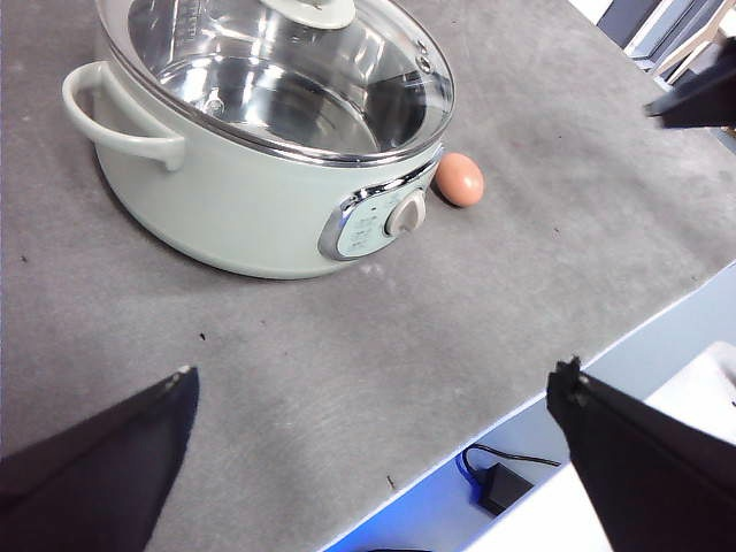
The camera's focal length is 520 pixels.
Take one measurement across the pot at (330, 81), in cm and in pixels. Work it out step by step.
True span ≈ 20.8 cm
Edges: (90, 139), (439, 139)
Span in pixels = 439 − 90 = 349 px
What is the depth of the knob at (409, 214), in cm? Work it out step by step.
True span ≈ 3.5 cm
Edges: (389, 235), (424, 200)
Span in pixels = √((424 − 389)² + (235 − 200)²) = 49 px
Distance = focal length × true span ÷ span in pixels = 520 × 3.5 ÷ 49 = 37.1 cm
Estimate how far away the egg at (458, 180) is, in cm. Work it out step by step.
True span ≈ 4.5 cm
Edges: (444, 195), (475, 164)
Span in pixels = √((475 − 444)² + (195 − 164)²) = 44 px
Distance = focal length × true span ÷ span in pixels = 520 × 4.5 ÷ 44 = 53.2 cm
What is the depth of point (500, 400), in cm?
41.6
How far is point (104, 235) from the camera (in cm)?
37.3
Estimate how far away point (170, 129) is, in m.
0.285
